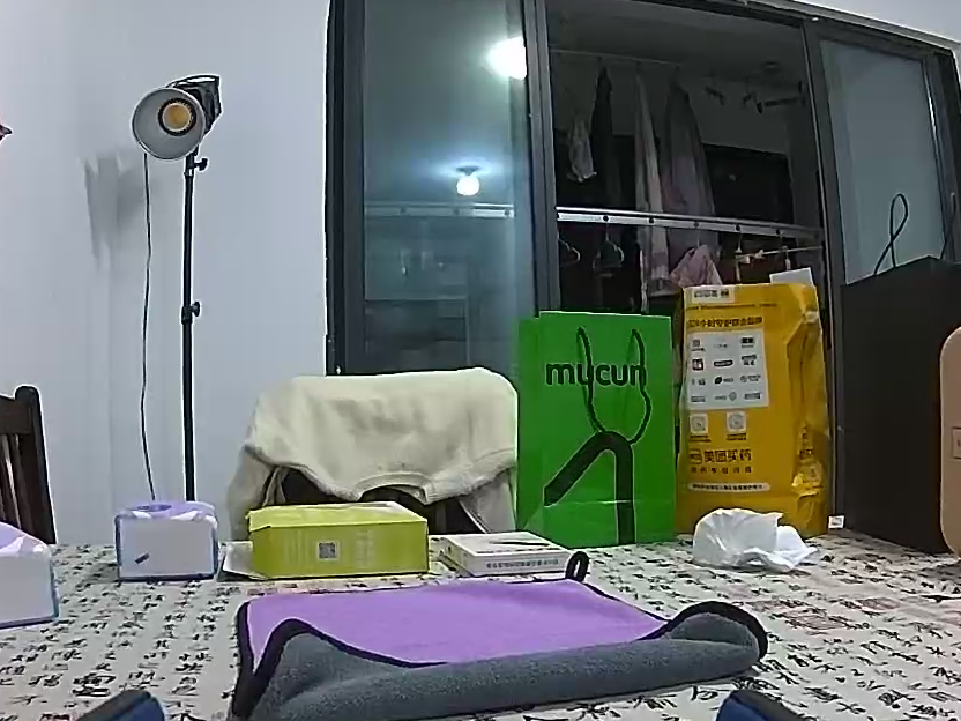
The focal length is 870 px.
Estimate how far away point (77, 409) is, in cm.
182.1
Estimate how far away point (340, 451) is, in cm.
177.2
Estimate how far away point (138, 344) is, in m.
2.094
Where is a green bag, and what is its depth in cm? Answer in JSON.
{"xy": [597, 447], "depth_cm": 97.6}
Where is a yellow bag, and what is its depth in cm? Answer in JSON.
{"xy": [758, 421], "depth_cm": 97.6}
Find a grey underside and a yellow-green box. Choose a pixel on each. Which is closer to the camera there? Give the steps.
Grey underside: pixel (321, 686), depth ≈ 41.8 cm
Yellow-green box: pixel (341, 535), depth ≈ 81.1 cm
Comparison: 41.8 < 81.1
Closer: grey underside
